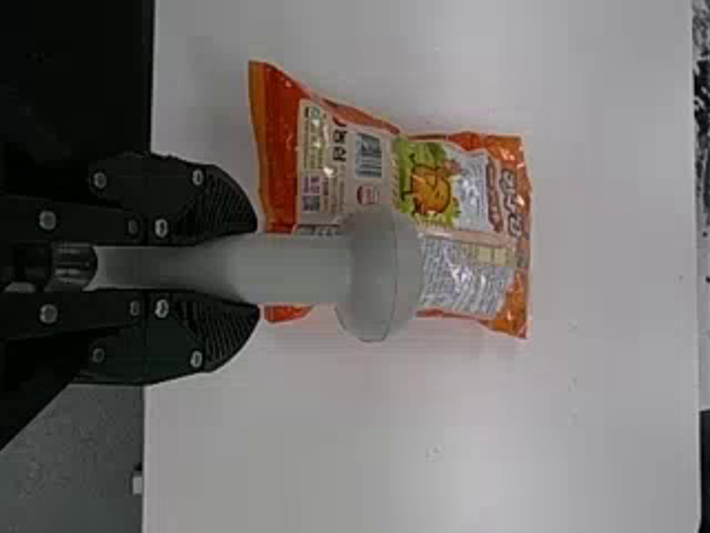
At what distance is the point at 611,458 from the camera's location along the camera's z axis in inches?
18.85

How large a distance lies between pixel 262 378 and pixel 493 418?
0.212 metres

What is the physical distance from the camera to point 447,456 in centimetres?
40.2

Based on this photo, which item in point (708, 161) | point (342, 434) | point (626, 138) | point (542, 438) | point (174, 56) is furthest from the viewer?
point (708, 161)

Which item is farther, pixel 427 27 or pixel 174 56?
pixel 427 27

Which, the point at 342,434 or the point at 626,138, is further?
the point at 626,138

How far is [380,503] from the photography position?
1.236 feet

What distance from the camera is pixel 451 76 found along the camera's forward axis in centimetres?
41.5

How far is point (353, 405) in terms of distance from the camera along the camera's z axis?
37.0 centimetres

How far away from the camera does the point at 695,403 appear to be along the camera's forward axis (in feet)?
1.765

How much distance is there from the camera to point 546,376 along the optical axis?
44.8 cm

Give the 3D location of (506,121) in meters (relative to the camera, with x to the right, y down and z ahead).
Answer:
(0.143, -0.137, 0.439)

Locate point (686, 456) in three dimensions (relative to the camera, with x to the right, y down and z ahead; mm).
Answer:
(392, 226, 529)

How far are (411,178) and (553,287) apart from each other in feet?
0.737

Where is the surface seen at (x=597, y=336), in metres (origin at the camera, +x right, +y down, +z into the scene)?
(0.253, 0.073, 0.477)

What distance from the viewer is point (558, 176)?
1.519 feet

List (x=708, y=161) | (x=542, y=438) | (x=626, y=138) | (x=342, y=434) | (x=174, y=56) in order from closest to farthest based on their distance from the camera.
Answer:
(x=174, y=56) → (x=342, y=434) → (x=542, y=438) → (x=626, y=138) → (x=708, y=161)

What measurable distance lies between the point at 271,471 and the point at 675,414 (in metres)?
0.467

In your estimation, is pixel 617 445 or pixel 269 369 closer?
pixel 269 369

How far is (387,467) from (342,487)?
38mm

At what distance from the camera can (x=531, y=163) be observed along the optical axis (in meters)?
0.450

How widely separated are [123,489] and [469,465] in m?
0.873

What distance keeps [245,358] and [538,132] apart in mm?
339
